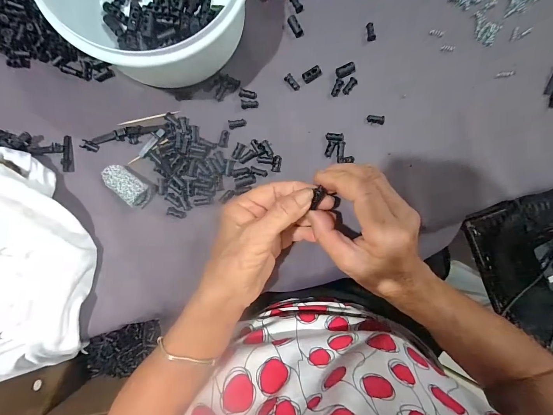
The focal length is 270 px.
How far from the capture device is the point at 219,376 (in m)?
0.237

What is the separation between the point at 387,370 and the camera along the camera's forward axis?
0.227 meters

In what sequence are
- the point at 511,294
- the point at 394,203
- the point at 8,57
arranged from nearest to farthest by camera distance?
the point at 394,203 → the point at 8,57 → the point at 511,294

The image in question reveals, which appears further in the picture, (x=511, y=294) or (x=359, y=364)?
(x=511, y=294)

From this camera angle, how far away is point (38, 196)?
0.797 feet

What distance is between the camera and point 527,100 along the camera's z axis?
0.920ft

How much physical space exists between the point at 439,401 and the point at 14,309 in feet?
1.212

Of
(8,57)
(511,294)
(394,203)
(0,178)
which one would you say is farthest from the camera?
(511,294)

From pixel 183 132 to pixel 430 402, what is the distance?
0.316 meters

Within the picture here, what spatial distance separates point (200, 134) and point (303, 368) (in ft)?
0.801

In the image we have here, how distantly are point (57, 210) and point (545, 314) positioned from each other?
0.694 meters

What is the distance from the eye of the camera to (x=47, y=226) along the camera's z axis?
237mm

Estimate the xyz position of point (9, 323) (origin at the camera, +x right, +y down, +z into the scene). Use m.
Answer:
(-0.239, 0.104, 0.239)

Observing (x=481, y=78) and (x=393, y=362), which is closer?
(x=393, y=362)

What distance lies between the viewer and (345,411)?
19.1 centimetres

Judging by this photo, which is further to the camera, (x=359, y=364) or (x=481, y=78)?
(x=481, y=78)

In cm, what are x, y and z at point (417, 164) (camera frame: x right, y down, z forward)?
(14.7, -4.5, 28.0)

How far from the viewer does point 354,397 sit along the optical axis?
0.203m

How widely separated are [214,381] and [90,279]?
154 mm

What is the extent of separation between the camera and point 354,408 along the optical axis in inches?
7.62

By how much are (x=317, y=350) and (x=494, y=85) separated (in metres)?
0.324

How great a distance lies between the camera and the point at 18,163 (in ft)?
0.799

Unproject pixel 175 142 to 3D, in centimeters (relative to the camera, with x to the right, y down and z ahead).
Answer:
(-10.0, -6.4, 26.5)
